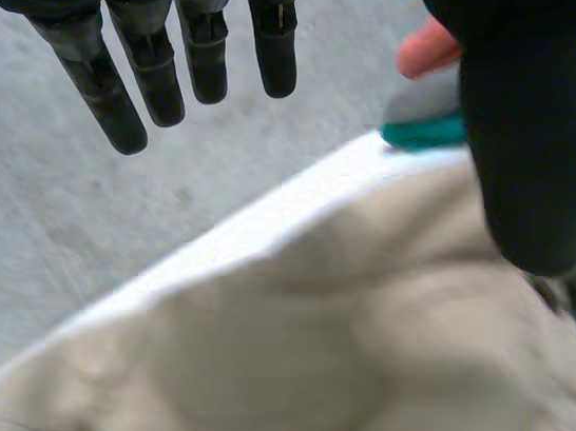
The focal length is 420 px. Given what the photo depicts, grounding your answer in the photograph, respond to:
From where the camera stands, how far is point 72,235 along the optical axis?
0.586 metres

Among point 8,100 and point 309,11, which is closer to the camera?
point 8,100

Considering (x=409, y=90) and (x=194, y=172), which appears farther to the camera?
(x=194, y=172)

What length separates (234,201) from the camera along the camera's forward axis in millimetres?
735

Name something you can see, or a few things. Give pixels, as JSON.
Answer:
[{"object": "tan cloth", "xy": [292, 364]}]

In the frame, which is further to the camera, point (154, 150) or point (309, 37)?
point (309, 37)

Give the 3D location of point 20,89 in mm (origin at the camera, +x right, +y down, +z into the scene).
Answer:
(-357, -169, 549)

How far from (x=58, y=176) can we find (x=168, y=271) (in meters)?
0.202

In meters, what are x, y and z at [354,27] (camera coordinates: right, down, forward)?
(0.143, -0.401, 0.896)

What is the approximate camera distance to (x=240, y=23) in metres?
0.737

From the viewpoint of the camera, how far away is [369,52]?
3.026ft

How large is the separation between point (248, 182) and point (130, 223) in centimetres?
22.0

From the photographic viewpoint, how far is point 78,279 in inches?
23.27

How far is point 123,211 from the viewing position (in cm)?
62.7

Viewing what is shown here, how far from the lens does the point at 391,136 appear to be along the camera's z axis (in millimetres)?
632

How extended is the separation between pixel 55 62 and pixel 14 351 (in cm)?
40.0

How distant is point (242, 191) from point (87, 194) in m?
0.256

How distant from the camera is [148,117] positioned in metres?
0.641
